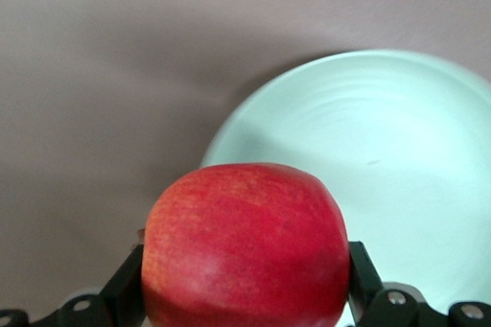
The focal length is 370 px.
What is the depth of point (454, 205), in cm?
25.9
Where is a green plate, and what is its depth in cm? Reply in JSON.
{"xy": [431, 163], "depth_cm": 25.6}
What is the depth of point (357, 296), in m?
0.13
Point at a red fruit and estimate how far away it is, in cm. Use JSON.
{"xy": [245, 259], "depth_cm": 11.0}
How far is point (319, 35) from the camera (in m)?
0.25
